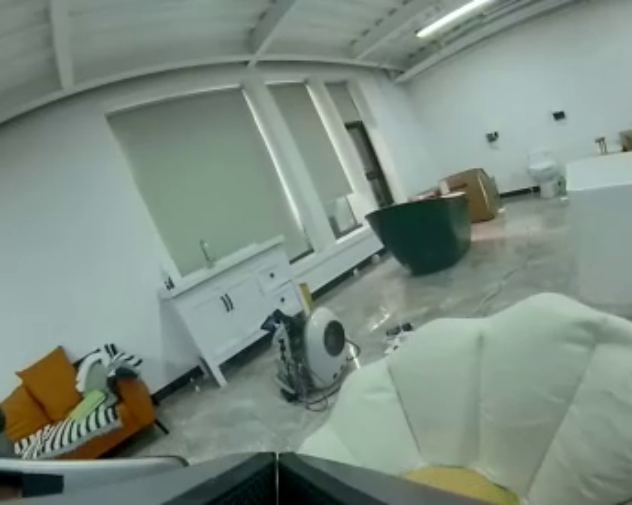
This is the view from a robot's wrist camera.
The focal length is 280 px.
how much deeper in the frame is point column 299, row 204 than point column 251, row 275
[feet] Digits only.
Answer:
4
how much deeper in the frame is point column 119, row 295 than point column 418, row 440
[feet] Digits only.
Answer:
4
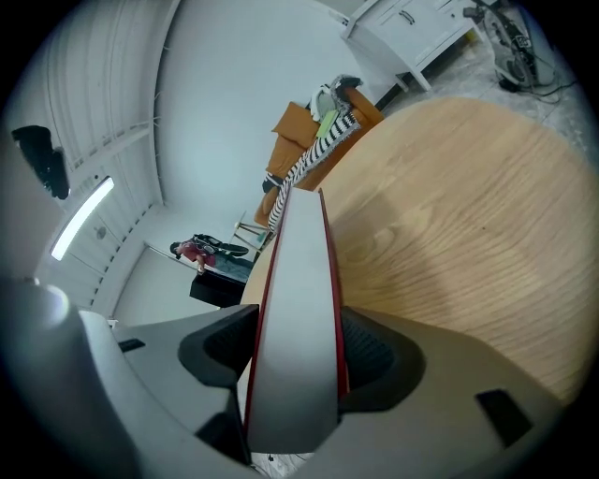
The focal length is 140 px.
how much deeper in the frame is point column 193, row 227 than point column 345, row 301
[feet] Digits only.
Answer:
9
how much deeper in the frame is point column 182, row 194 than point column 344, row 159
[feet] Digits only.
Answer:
7
